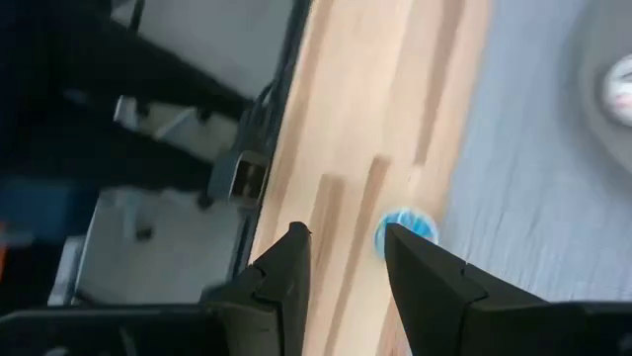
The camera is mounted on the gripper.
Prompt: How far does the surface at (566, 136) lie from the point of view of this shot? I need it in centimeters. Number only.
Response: 22.7

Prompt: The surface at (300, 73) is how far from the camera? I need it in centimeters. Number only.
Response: 31.5

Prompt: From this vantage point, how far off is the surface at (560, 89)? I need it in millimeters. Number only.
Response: 230

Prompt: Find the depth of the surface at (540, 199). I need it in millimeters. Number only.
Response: 231

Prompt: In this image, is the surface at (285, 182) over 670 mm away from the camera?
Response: no

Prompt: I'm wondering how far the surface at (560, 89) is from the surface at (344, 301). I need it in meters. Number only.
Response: 0.237

